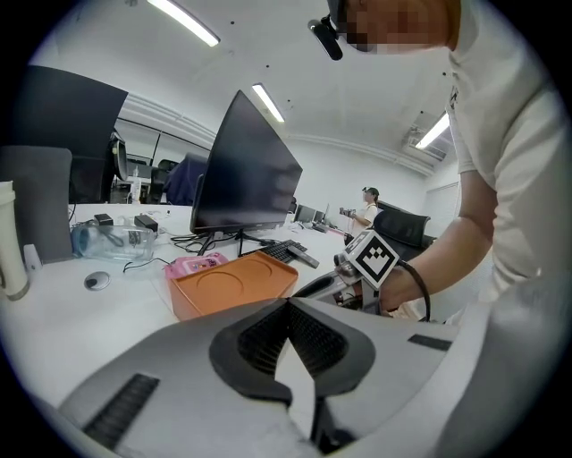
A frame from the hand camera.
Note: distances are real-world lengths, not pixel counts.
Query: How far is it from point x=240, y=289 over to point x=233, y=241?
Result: 39.4 centimetres.
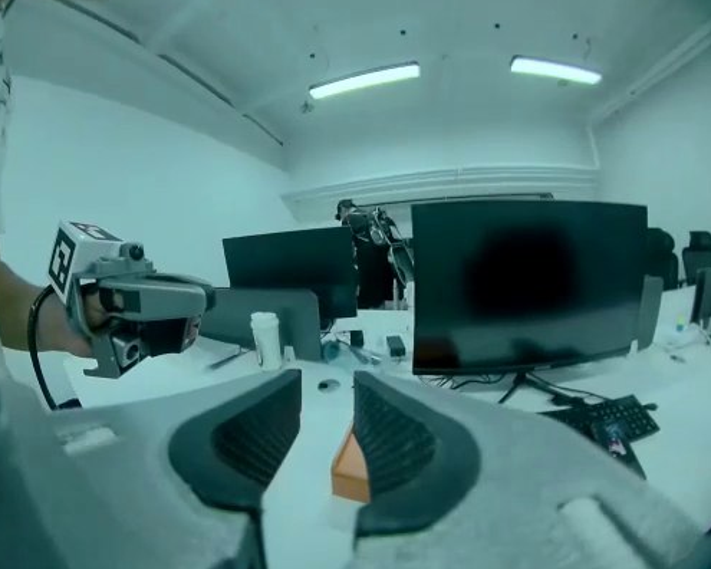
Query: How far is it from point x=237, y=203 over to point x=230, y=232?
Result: 41.5 centimetres.
